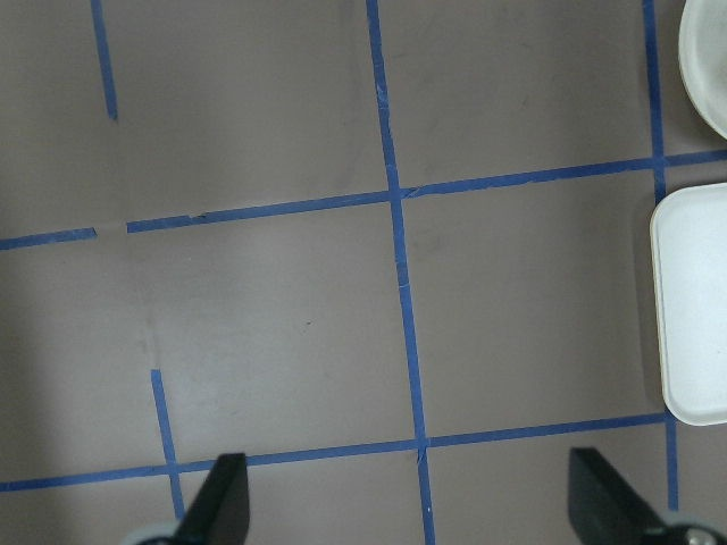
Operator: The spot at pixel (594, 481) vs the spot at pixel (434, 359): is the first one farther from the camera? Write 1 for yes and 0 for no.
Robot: 0
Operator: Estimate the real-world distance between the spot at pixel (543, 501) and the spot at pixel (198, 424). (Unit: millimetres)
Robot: Close to 345 millimeters.
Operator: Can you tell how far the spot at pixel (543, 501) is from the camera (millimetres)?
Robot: It's roughly 515 millimeters from the lens.
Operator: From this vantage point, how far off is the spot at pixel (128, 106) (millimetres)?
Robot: The camera is 476 millimeters from the spot at pixel (128, 106).
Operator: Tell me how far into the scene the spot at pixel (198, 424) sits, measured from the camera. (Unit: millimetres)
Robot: The depth is 514 millimeters.
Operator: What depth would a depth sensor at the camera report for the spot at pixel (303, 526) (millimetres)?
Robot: Estimated at 525 millimeters.
